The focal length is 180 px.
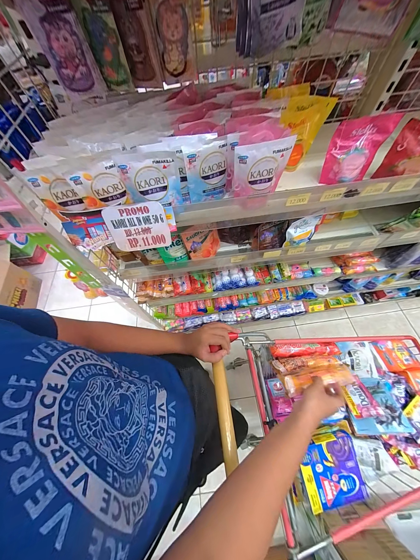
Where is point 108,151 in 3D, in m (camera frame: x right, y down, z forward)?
(-0.196, -0.248, 0.356)

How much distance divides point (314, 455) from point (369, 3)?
39.96 inches

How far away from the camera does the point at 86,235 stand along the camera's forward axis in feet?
1.383

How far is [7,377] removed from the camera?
17.1cm

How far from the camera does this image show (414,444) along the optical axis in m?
0.494

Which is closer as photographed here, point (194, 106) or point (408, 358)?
point (194, 106)

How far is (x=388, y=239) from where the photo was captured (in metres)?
0.637

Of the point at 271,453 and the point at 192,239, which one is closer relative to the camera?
the point at 271,453

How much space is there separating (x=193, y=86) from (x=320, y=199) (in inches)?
17.21

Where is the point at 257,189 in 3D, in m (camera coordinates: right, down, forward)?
(0.104, -0.196, 0.400)

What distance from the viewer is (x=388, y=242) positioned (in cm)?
65.2

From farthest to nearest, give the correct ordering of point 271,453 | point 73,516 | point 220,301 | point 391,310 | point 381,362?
point 391,310 → point 220,301 → point 381,362 → point 271,453 → point 73,516

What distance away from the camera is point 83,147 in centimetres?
38.3

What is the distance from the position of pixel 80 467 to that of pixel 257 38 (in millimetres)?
764

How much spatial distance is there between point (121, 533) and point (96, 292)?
29.80 inches

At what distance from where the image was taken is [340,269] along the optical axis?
0.857 m

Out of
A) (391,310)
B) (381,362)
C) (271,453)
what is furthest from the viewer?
(391,310)

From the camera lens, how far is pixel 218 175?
16.22 inches

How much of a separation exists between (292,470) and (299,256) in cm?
55.2

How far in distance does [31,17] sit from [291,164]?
0.616 m

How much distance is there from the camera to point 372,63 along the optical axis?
0.558 m

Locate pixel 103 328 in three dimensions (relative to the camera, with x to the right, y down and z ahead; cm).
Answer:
(-24.3, 11.0, 42.0)

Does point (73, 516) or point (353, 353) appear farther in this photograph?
point (353, 353)
